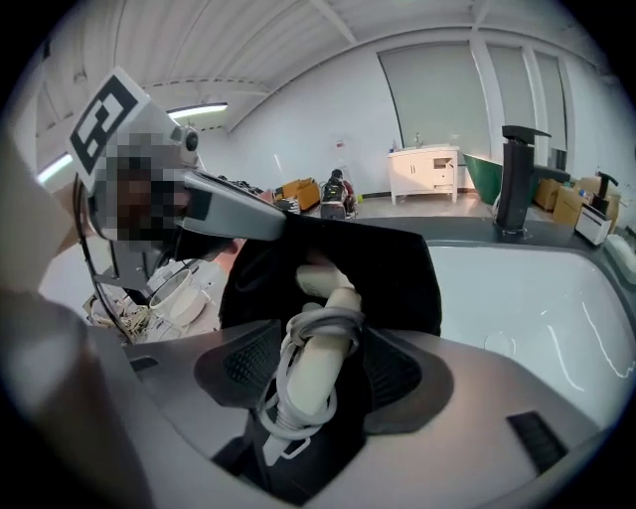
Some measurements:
Let me know whether the spot at pixel (425, 205) is farther from the camera than 4.4 metres.
=> No
How far is the spot at pixel (410, 153) from where the picture was taken?
=> Somewhere near 1.65 metres.
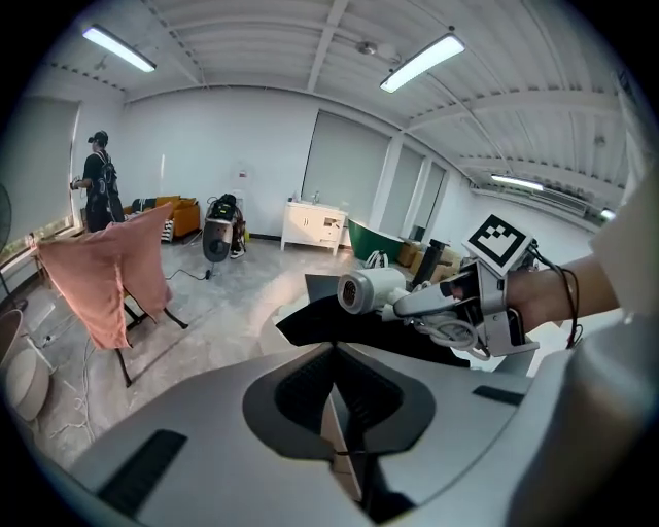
Let me know whether the spot at pixel (188, 227) is farther from the camera than 1.1 metres.
=> Yes
How far is the spot at pixel (328, 250) from where the picture was taken?
=> Somewhere near 2.96 metres.
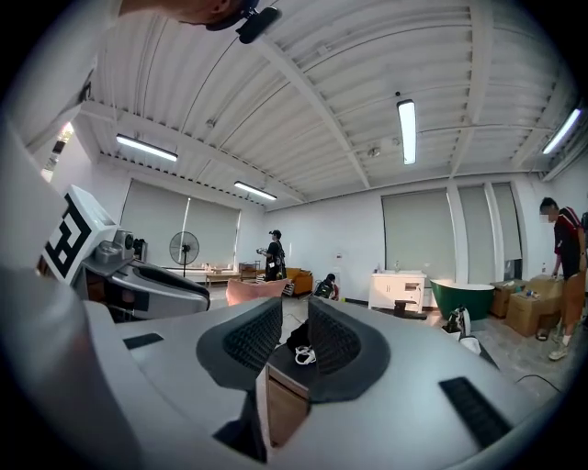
Let me know whether the bag at (296, 341) is farther from the camera than 0.3 metres.
=> Yes
How far is the spot at pixel (369, 163) from where the picture was taken?
=> Somewhere near 2.41 metres.
